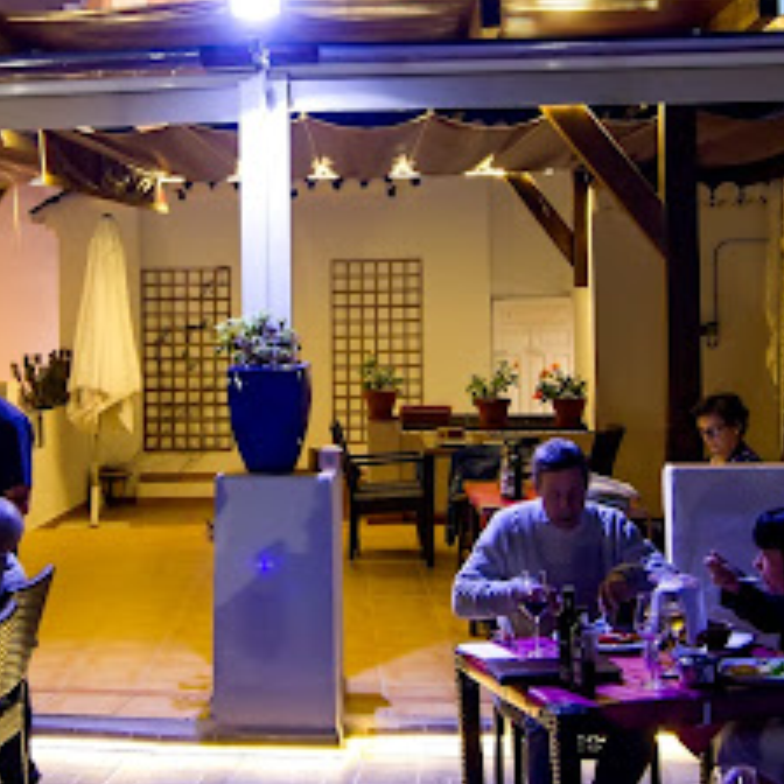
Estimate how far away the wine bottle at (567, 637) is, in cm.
426.2
